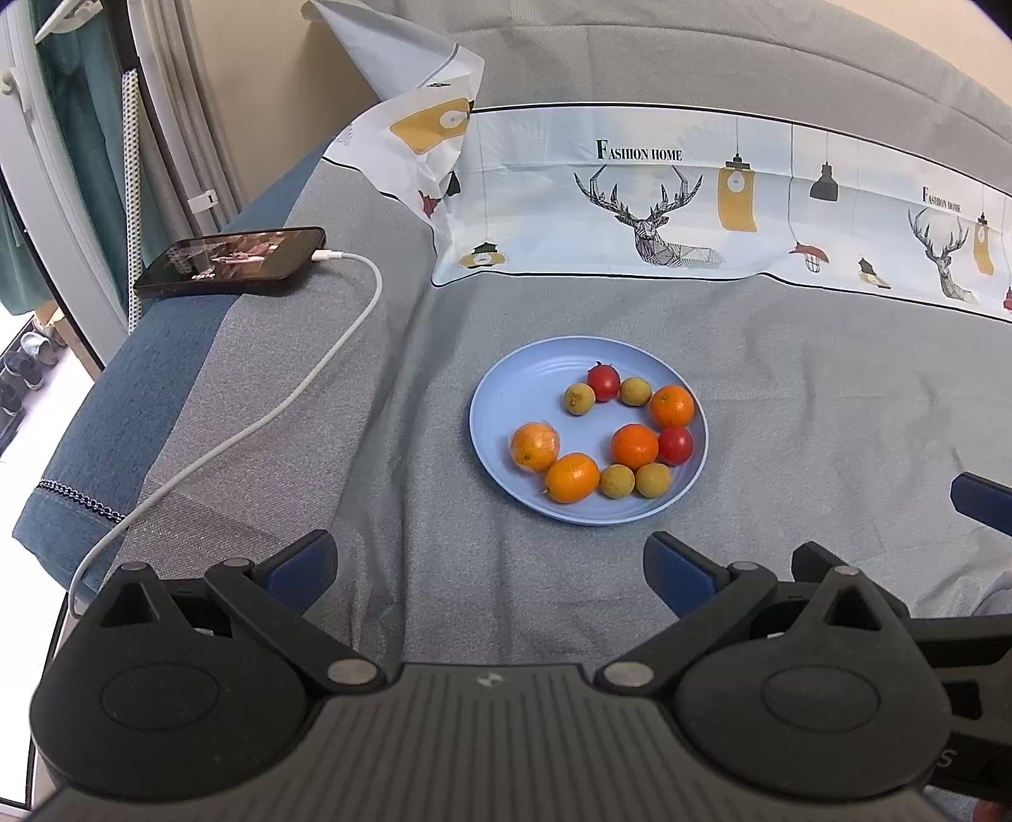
### Moving the phone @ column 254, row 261 away from the photo's centre by pushing: which side is the pusher on, left or right?
A) left B) right
B

### To set a cup down as far from the phone as possible, which side of the image should it go on, left or right?
A) left B) right
B

